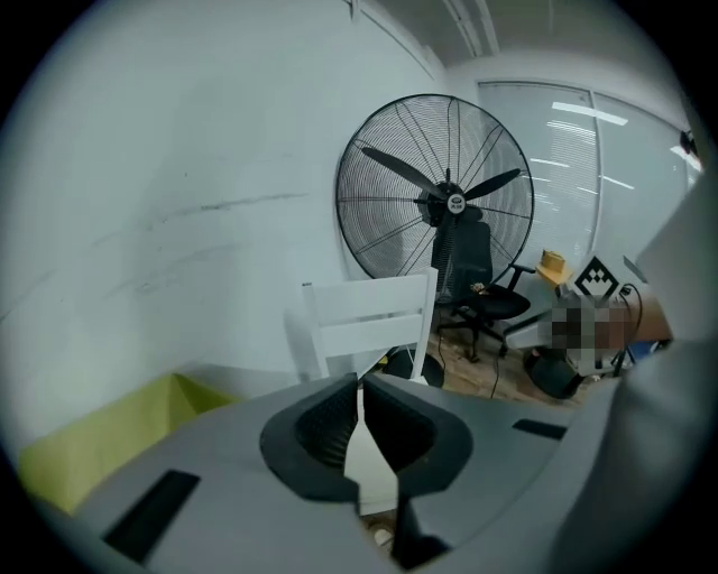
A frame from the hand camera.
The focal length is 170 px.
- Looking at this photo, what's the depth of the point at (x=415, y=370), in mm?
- 600mm.
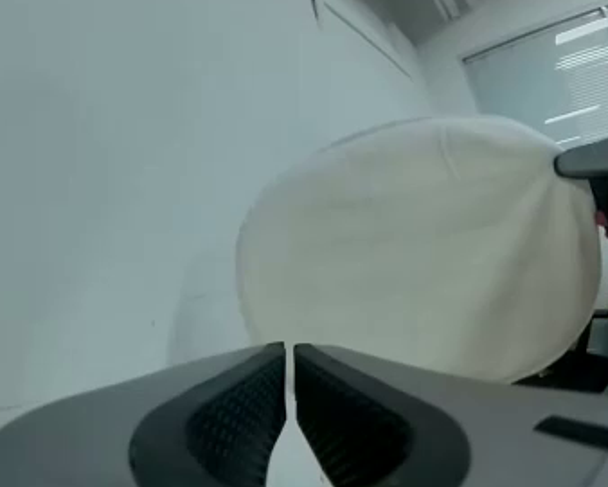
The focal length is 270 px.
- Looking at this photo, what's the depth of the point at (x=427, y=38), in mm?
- 1743mm.
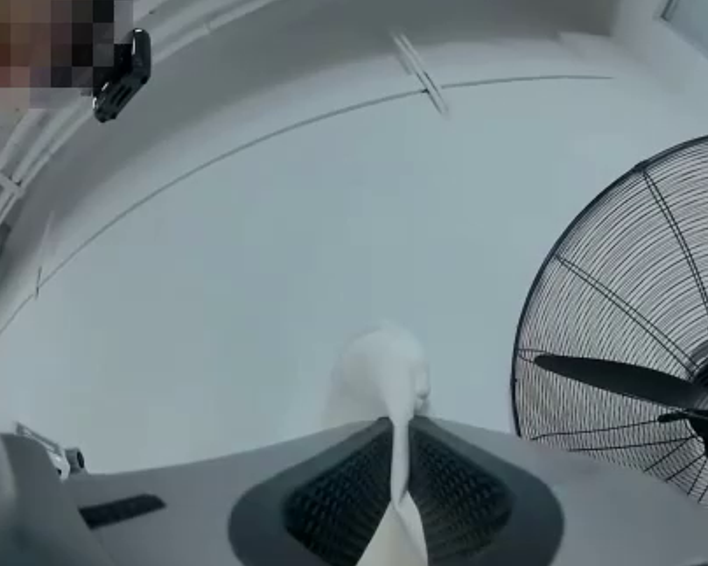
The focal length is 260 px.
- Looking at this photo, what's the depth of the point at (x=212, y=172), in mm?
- 950mm.
